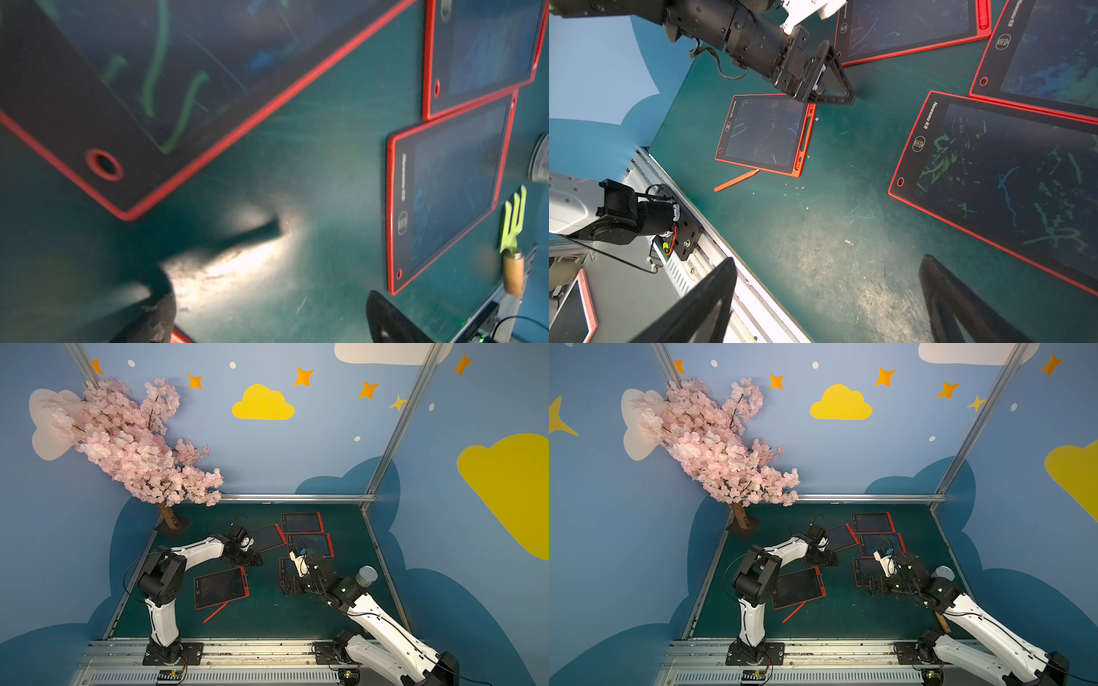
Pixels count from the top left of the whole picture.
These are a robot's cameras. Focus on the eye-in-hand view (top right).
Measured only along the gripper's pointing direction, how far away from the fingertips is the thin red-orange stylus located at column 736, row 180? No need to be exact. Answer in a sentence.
Depth-wise, along the approach, the thin red-orange stylus located at column 736, row 180 lies in front of the fingers by 0.26 metres.

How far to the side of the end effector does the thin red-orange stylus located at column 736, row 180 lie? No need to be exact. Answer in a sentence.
The off-center distance of the thin red-orange stylus located at column 736, row 180 from the gripper centerline is 0.18 metres left.

